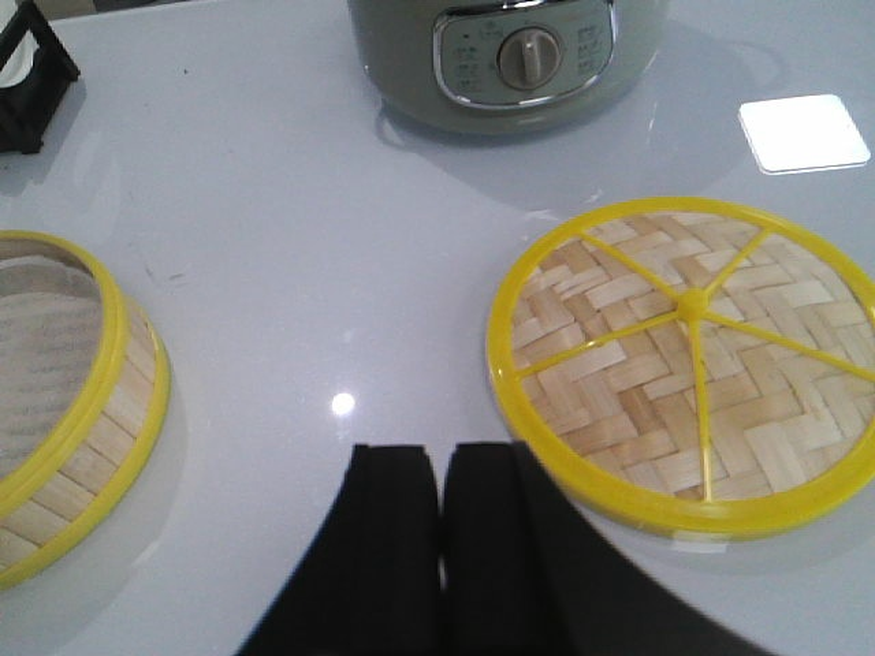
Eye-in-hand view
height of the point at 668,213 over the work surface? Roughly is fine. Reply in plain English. Measured up from the work surface, the point at 668,213 is at 0.02 meters.
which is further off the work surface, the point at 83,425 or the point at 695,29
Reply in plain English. Of the point at 83,425 and the point at 695,29, the point at 83,425 is higher.
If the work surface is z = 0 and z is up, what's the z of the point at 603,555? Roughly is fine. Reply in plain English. Relative to the work surface, the height of the point at 603,555 is 0.26 meters.
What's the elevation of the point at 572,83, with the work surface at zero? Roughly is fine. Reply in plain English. The point at 572,83 is 0.06 meters above the work surface.
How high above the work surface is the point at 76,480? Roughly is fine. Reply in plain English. Relative to the work surface, the height of the point at 76,480 is 0.04 meters.
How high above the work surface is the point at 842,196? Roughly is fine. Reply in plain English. Measured up from the work surface, the point at 842,196 is at 0.00 meters.
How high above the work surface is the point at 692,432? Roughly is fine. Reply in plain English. Relative to the work surface, the height of the point at 692,432 is 0.03 meters.
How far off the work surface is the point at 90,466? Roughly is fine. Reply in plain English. Measured up from the work surface, the point at 90,466 is at 0.04 meters.
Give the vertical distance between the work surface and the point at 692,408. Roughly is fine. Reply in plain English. The point at 692,408 is 0.03 meters above the work surface.
